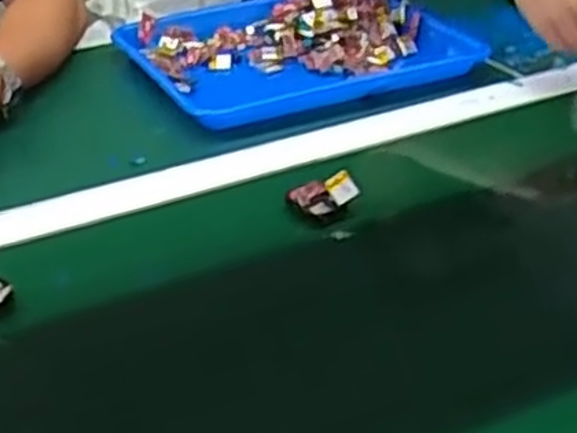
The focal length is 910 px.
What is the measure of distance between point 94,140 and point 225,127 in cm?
11.8

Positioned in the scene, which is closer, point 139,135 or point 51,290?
point 51,290

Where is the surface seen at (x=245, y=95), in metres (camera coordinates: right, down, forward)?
(-0.042, -0.115, 0.866)

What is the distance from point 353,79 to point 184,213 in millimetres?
280

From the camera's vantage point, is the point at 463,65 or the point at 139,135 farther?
the point at 463,65

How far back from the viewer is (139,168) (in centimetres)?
77.0

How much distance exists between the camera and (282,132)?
2.725 feet

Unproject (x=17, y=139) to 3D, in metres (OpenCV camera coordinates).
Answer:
(-0.243, -0.069, 0.796)

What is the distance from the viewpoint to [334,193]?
2.353 feet

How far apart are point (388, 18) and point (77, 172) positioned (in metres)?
0.419

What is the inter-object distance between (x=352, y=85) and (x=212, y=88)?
0.136 metres

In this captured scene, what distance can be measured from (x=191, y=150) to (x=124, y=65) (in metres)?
0.197

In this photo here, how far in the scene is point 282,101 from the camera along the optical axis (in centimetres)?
85.1

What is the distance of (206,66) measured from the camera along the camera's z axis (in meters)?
0.928

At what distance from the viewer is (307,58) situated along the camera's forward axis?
935 millimetres

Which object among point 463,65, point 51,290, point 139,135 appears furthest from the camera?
point 463,65

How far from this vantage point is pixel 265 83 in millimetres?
901

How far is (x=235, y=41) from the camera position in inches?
38.20

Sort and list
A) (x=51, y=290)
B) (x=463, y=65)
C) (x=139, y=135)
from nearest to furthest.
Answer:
1. (x=51, y=290)
2. (x=139, y=135)
3. (x=463, y=65)

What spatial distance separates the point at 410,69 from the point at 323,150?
0.613ft

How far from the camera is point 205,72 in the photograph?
919 mm

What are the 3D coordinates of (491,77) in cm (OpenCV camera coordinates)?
(20.1, -13.9, 94.2)
